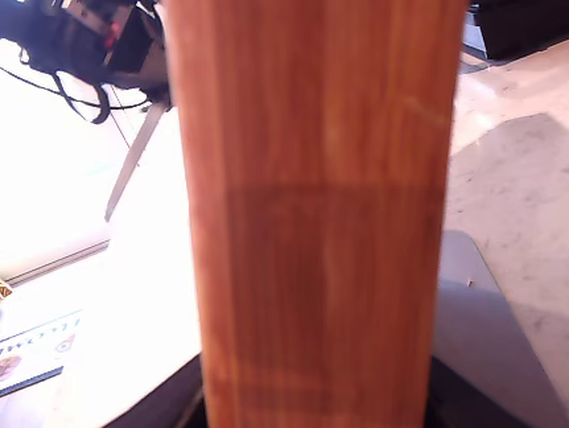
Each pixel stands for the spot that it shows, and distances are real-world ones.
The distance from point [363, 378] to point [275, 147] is 37 millimeters.
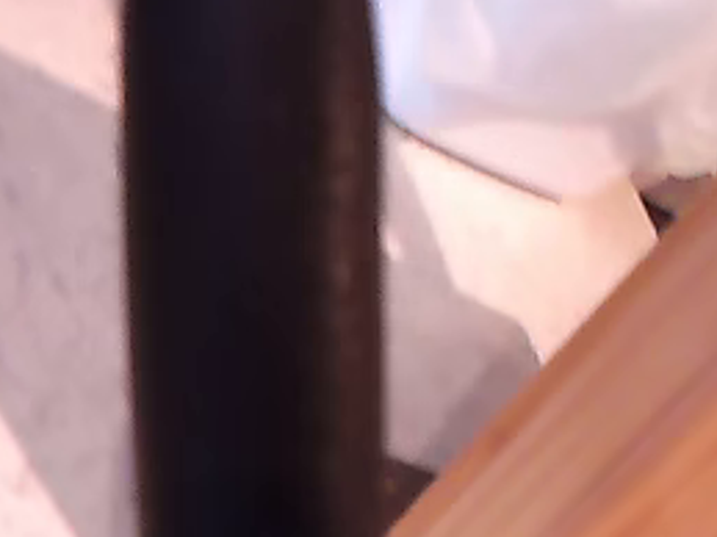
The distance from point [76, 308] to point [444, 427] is 161 millimeters.
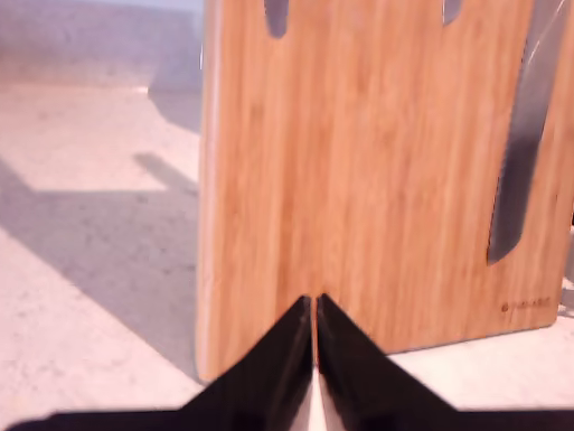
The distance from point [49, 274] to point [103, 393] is 106 millimeters.
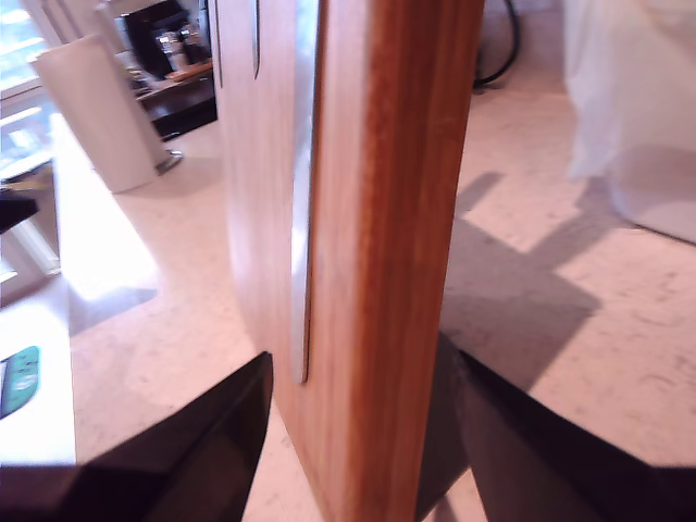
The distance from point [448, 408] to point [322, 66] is 216 millimeters.
